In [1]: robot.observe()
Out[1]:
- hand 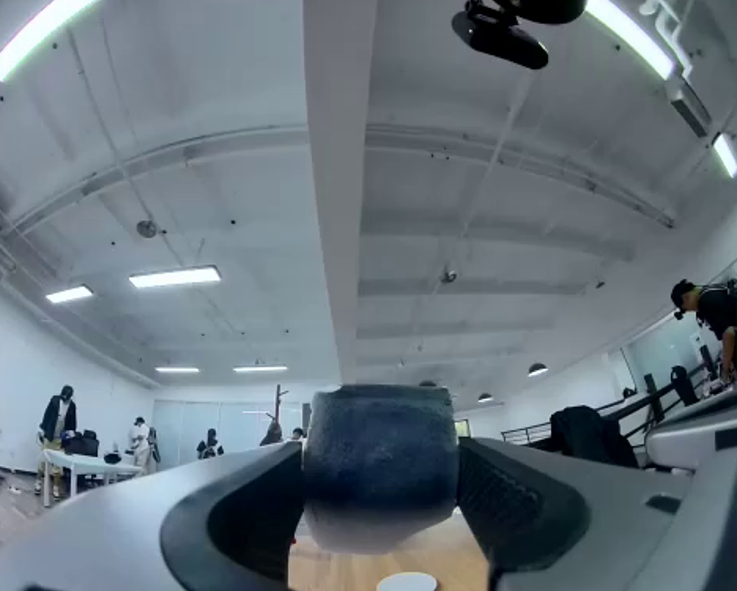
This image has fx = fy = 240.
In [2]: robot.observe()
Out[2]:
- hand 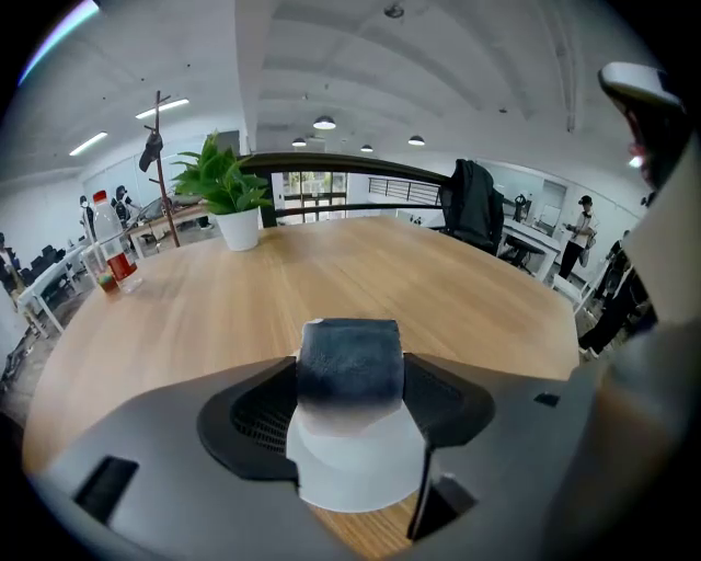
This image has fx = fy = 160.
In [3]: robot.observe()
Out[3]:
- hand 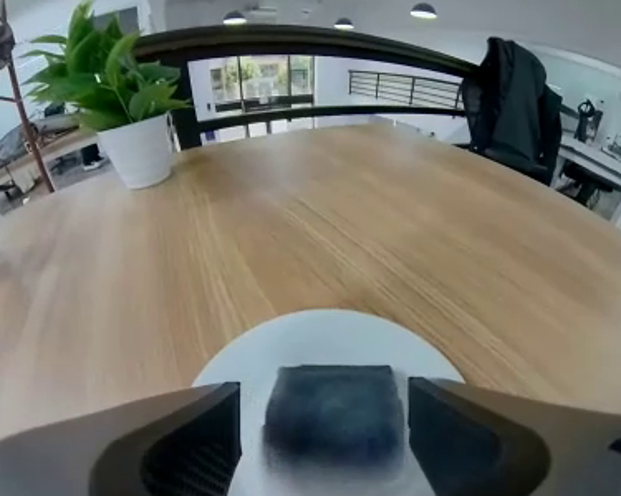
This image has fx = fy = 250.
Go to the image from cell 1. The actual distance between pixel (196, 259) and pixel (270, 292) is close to 139 centimeters.
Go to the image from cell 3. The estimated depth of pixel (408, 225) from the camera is 27 centimeters.
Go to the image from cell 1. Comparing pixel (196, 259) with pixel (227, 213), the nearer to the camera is pixel (227, 213).
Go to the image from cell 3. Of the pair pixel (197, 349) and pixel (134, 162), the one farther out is pixel (134, 162).
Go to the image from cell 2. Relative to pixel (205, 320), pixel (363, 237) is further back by 31 centimeters.
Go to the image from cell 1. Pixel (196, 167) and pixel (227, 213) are 72 centimeters apart.
